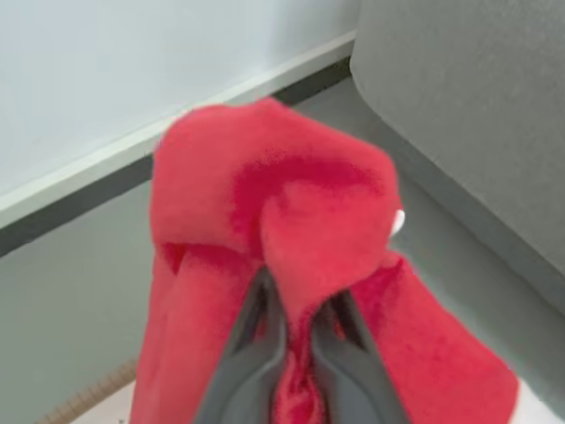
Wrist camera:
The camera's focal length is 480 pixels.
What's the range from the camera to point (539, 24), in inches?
13.1 inches or so.
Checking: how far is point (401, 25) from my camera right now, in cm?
I'd say 43.1 centimeters.
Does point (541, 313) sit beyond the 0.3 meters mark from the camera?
yes
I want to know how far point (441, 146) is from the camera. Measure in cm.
Somewhere near 45.4 centimeters.
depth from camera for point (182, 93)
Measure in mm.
Depth: 529 millimeters.
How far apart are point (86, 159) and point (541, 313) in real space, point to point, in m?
0.504 meters
